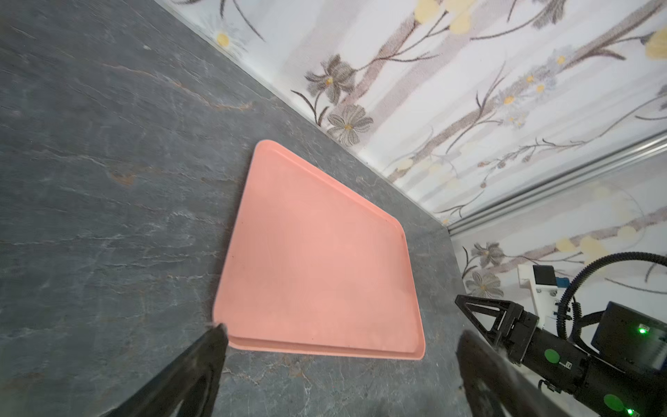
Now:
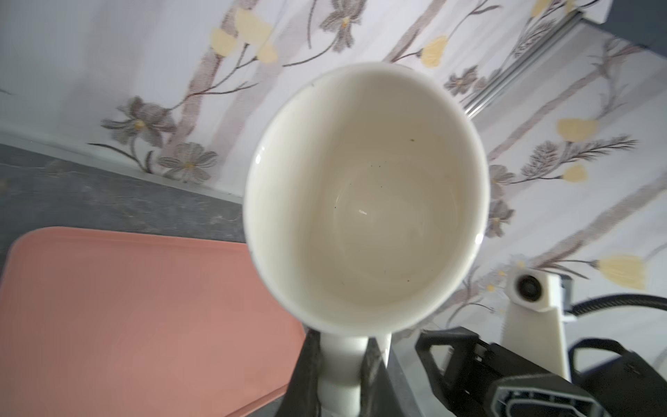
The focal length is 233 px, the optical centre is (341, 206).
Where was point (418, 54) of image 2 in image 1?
[642, 40]
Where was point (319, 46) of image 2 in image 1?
[519, 19]
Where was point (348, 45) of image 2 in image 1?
[554, 20]
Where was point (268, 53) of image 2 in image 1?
[462, 23]
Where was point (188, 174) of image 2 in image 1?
[344, 135]
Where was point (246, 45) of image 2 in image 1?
[445, 13]
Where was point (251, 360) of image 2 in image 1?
[377, 312]
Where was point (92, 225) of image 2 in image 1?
[290, 150]
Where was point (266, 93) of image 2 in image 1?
[441, 67]
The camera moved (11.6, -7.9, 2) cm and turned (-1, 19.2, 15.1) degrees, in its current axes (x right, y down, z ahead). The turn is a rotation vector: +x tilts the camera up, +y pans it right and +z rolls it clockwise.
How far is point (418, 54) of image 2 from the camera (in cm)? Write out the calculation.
Match in image 1: (642, 40)
Lens distortion: small, but non-square pixels can throw off triangulation
Depth ≈ 56.6 cm
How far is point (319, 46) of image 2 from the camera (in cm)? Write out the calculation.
Match in image 1: (519, 19)
Lens distortion: small, but non-square pixels can throw off triangulation
Depth ≈ 45.6 cm
